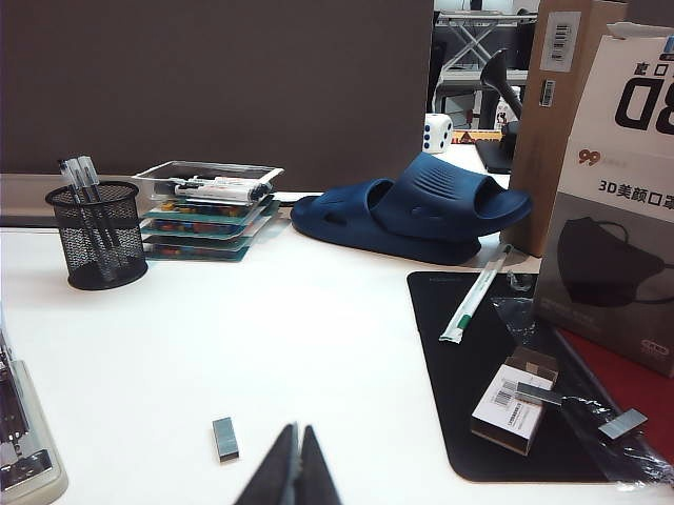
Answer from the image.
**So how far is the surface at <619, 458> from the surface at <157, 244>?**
0.528 m

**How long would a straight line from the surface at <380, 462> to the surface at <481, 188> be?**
I'd say 0.383 m.

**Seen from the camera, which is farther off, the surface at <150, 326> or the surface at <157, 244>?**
I'd go with the surface at <157, 244>.

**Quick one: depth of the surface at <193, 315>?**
Its depth is about 0.475 m.

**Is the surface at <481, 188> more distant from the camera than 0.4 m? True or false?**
true

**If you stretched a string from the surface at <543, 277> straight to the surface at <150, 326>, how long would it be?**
I'd say 0.372 m.

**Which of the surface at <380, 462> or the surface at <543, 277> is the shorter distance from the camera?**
The surface at <380, 462>, by the look of it.

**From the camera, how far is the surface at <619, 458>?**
0.310 m or so.

